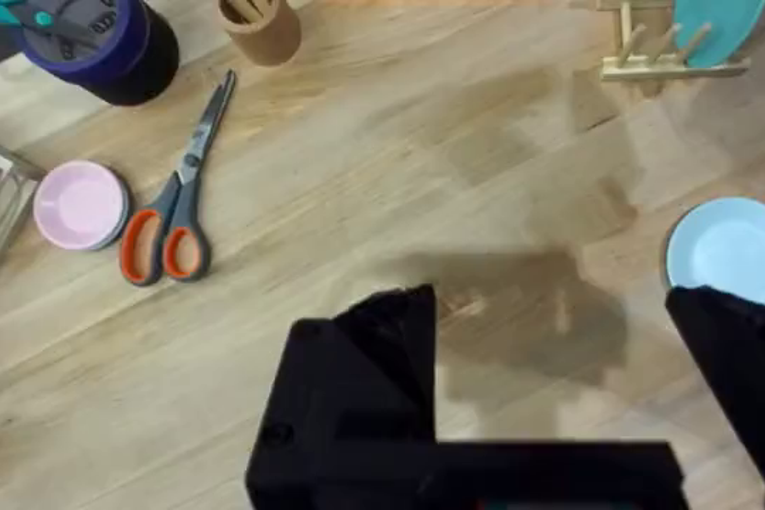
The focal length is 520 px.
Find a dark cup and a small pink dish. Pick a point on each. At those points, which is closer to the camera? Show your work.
Dark cup: at (108, 41), depth ≈ 40.9 cm
Small pink dish: at (80, 203), depth ≈ 46.4 cm
Comparison: 40.9 < 46.4
Closer: dark cup
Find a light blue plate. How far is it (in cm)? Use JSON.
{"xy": [735, 254], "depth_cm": 44.0}
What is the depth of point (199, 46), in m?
0.48
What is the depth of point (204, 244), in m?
0.46
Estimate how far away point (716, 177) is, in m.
0.45
